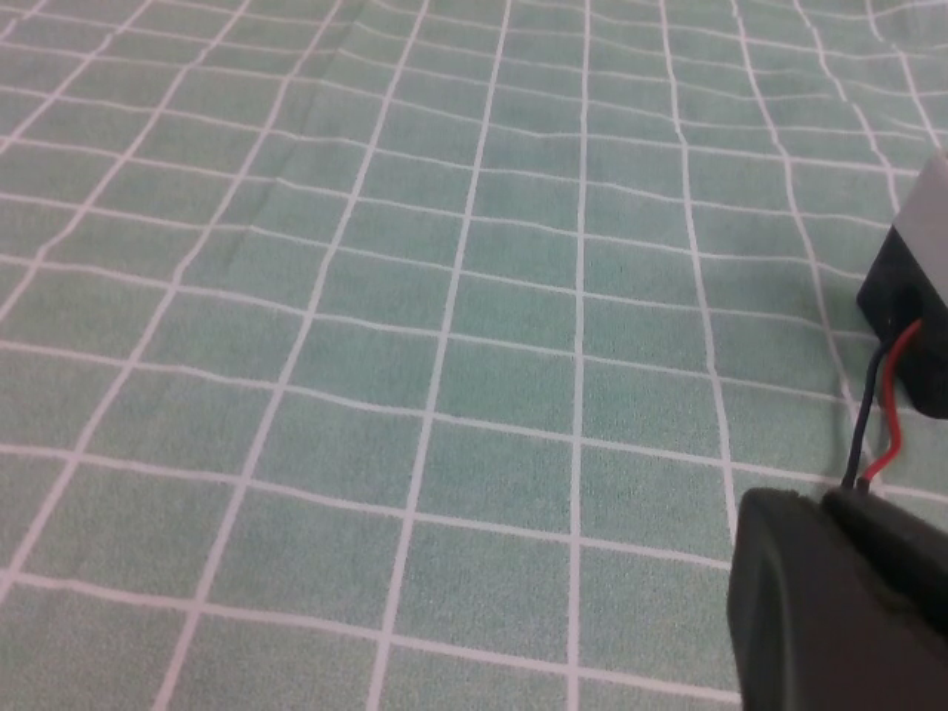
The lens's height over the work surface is 20.8 cm.
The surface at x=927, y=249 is 4.0 cm above the work surface.
